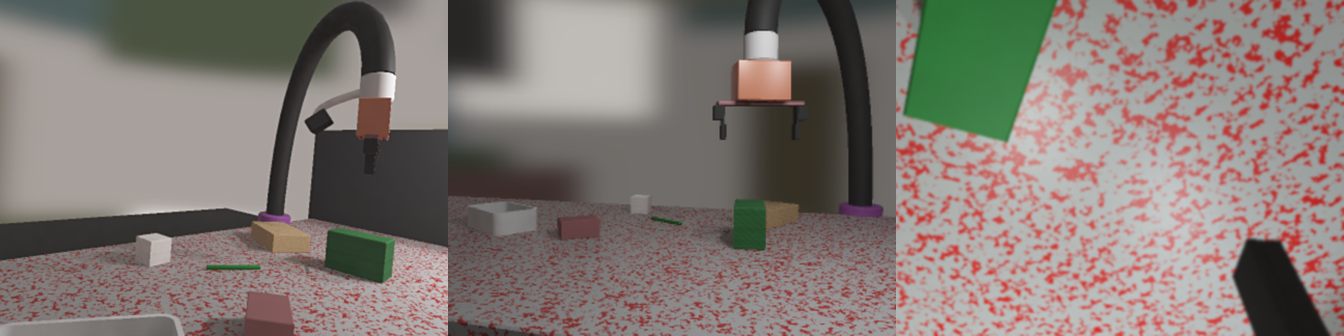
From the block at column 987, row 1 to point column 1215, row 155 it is 0.179 m.
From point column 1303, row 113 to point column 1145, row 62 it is 0.097 m.
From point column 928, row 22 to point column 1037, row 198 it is 0.160 m.
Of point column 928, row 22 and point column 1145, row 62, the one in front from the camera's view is point column 928, row 22.
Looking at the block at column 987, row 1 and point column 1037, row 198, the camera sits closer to the block at column 987, row 1.
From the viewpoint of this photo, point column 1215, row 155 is 0.301 m away.
